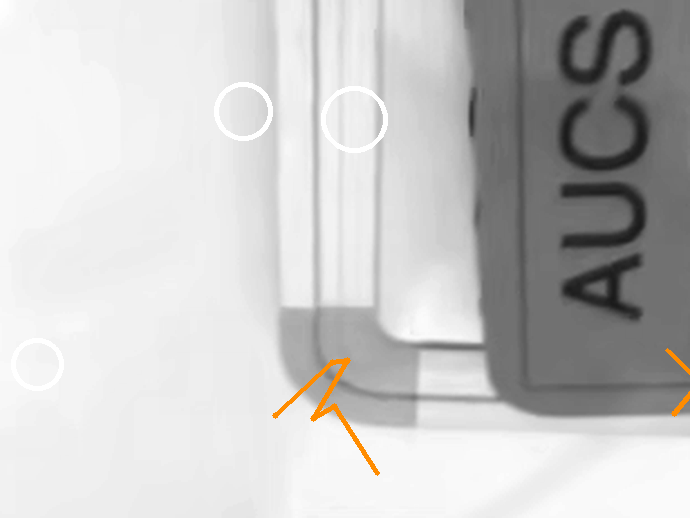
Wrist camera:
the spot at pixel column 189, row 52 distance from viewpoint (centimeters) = 22.5
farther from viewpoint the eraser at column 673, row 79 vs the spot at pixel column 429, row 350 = spot at pixel column 429, row 350
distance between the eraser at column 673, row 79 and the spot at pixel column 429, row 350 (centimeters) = 7.4
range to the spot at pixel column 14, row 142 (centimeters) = 23.6
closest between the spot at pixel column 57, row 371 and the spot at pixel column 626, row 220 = spot at pixel column 626, row 220
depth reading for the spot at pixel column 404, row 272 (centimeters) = 24.3
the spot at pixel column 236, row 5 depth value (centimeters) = 22.0
